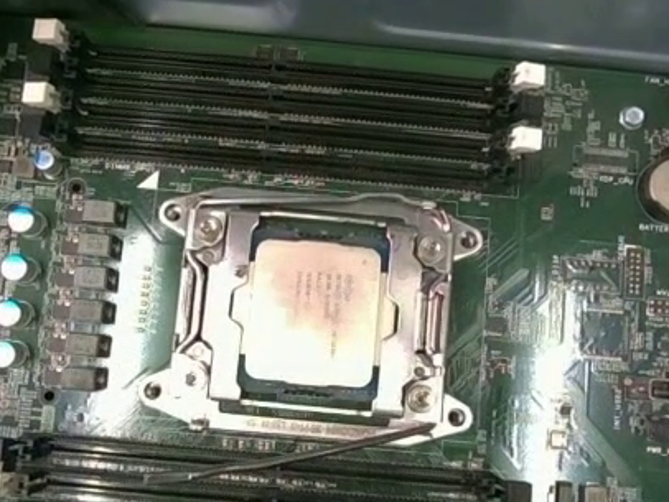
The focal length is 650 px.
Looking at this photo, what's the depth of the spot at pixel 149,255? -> 208mm
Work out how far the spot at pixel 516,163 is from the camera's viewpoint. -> 202mm
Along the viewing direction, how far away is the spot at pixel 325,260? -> 203mm
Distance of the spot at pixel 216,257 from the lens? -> 205mm
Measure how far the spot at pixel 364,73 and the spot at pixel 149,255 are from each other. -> 92mm
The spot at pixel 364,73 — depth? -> 219mm
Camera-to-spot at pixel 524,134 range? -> 200mm
